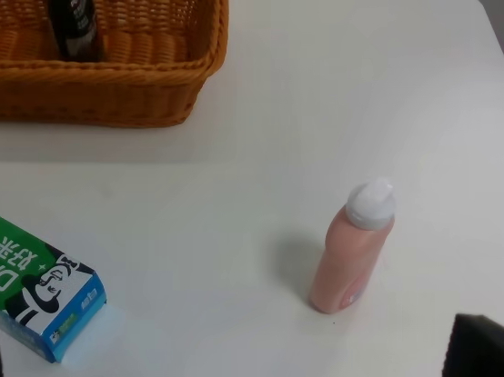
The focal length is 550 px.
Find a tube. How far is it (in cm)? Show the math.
Pixel: (73, 23)
Edges: (55, 32), (97, 28)
Apparent size = √((97 - 55)² + (32 - 28)²) = 42 px
True size ≈ 3.8 cm
Distance from the camera = focal length × true size / apparent size = 550 × 3.8 / 42 = 49.8 cm
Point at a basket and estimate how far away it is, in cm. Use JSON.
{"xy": [67, 94], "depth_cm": 45.9}
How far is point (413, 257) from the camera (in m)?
0.427
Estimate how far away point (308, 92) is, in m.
0.539
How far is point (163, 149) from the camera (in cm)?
49.6
